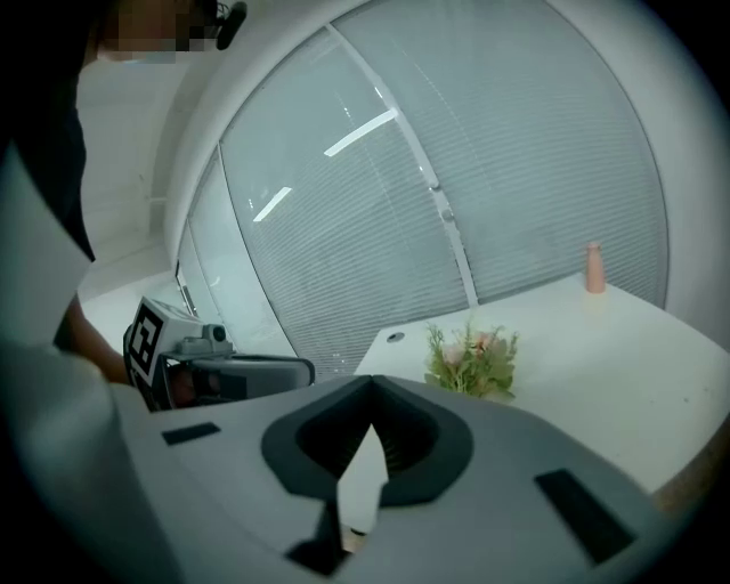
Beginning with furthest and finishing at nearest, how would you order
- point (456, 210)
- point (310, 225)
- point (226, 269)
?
1. point (226, 269)
2. point (310, 225)
3. point (456, 210)

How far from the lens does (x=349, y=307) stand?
807 millimetres

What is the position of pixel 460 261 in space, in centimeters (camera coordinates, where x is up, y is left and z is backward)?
(9.8, -31.8, -54.5)

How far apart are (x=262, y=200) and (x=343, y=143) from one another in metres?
0.543

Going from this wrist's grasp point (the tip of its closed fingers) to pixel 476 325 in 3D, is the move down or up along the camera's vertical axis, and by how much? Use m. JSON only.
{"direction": "down", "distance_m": 0.053}

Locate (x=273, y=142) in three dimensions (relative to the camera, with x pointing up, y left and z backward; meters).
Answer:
(0.782, 0.496, -0.673)

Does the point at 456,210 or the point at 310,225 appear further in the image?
the point at 310,225

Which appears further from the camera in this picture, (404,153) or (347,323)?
(347,323)

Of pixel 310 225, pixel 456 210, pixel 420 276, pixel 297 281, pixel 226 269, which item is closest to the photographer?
pixel 456 210

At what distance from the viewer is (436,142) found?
0.452 metres

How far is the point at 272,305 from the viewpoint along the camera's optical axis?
1032 millimetres

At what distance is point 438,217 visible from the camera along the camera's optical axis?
0.547m

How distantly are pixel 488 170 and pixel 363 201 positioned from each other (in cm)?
45.8

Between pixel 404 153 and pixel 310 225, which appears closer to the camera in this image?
pixel 404 153

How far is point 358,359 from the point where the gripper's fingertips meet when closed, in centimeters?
83.6

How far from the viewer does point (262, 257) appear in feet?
3.061

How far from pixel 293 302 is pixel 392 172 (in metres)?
0.818

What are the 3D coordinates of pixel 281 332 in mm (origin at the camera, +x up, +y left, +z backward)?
(-283, 576, -1067)

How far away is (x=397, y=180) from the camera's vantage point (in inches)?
21.95

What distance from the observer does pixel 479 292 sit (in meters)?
0.556

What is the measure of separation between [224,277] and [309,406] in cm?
166.4

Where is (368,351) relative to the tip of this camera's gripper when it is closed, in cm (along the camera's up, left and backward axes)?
(-16.1, -1.3, -47.3)

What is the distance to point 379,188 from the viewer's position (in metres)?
0.591

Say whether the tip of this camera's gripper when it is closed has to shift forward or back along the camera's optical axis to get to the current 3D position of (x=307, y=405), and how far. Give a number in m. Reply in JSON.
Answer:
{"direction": "back", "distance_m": 0.044}

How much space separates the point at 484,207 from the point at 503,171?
0.140 meters

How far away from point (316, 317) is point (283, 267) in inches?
13.04

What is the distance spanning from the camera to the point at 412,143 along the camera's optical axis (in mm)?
472
